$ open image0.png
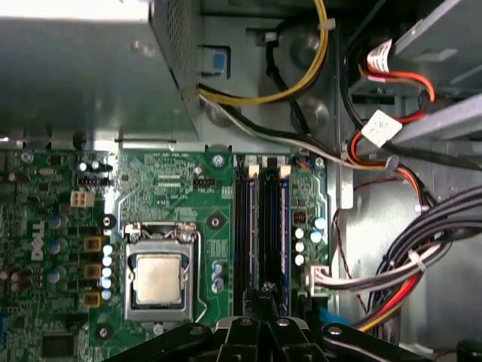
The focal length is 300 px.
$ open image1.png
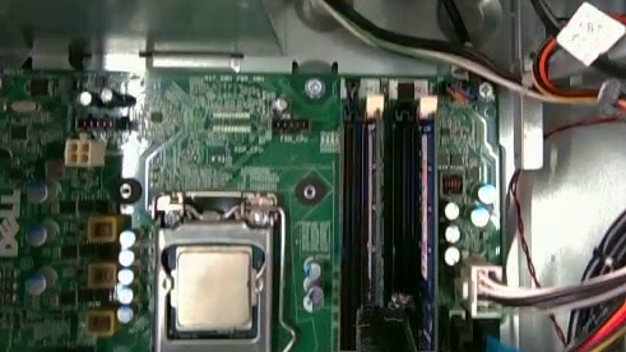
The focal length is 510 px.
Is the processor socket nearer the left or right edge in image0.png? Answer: Left
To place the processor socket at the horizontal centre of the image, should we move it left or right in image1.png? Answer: Right
